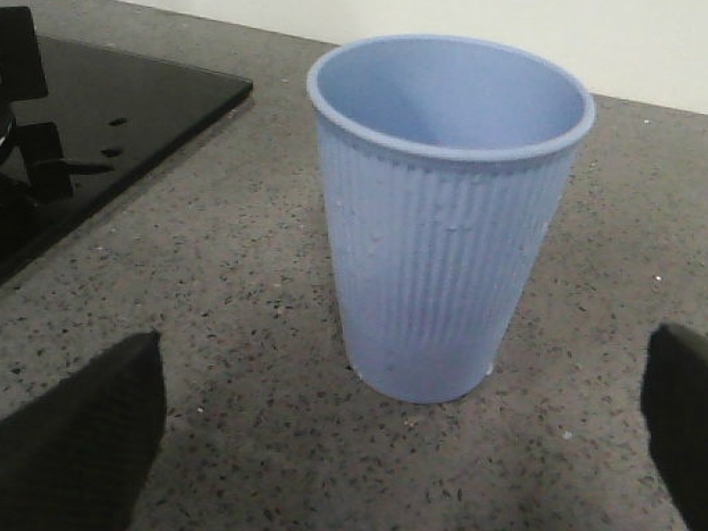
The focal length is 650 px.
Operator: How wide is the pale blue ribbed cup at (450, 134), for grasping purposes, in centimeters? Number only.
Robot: 6.9
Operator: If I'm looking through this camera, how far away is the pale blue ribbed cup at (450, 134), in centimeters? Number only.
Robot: 22.3
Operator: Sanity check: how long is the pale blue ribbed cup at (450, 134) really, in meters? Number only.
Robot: 0.117
